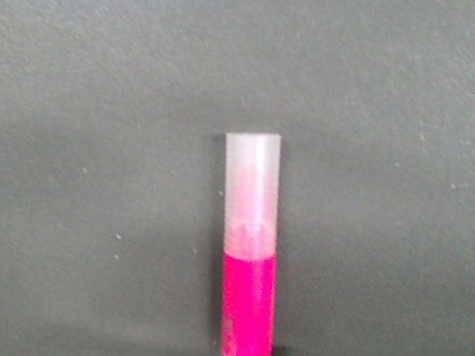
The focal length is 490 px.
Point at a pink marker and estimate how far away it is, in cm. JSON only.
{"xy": [249, 324], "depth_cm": 14.6}
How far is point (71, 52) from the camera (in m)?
0.143
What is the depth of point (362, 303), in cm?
15.4
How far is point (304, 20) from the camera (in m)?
0.138
